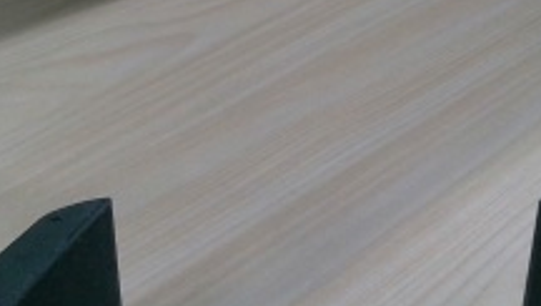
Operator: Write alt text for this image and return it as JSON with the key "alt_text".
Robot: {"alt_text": "Bare light wood-grain surface seen between two dark gripper fingers"}
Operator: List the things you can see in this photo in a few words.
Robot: Wood-grain surface, dark gripper fingers
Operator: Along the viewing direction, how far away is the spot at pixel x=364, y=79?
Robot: 215 millimeters.
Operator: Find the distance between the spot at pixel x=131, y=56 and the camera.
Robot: 222 millimeters.
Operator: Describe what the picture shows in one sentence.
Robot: A close view of a pale, wood-grained surface with nothing lying on it, with dark gripper fingers showing at the lower left and right edges.
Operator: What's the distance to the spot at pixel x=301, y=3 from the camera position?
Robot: 252 millimeters.
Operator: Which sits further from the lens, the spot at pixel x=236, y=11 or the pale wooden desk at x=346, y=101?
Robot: The spot at pixel x=236, y=11.
